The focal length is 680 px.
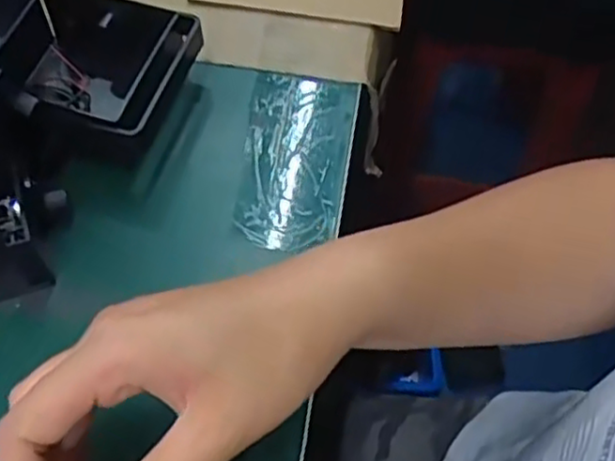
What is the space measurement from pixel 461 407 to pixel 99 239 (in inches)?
10.55

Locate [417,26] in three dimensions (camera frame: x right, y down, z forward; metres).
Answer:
(0.146, -0.270, 0.901)

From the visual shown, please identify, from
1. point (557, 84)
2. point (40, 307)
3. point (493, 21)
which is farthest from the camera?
point (557, 84)

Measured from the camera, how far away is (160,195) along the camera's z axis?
0.37m

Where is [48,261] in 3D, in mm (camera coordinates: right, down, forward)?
(-128, 15, 333)

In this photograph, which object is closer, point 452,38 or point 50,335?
point 50,335

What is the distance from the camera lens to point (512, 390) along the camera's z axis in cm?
50.3

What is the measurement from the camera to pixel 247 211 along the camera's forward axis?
0.36 meters

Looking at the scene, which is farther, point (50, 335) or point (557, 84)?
point (557, 84)

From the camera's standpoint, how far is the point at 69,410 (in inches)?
8.12

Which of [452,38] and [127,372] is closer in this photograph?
[127,372]

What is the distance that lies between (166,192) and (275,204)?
6.2 centimetres

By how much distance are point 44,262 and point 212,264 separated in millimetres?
82

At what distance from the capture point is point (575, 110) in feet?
3.60

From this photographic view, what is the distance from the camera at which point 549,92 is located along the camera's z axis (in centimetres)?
105.5

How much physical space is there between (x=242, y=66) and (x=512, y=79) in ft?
2.35

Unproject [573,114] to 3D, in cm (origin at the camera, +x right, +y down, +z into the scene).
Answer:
(43.6, -19.1, 111.4)

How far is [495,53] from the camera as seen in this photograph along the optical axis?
0.93 m

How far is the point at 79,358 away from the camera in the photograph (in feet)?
0.69

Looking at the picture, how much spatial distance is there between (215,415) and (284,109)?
21.8 cm

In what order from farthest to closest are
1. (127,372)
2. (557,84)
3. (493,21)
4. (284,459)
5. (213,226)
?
(557,84), (493,21), (213,226), (284,459), (127,372)

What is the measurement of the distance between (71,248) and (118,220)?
0.03 m

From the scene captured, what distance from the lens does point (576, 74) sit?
0.98m
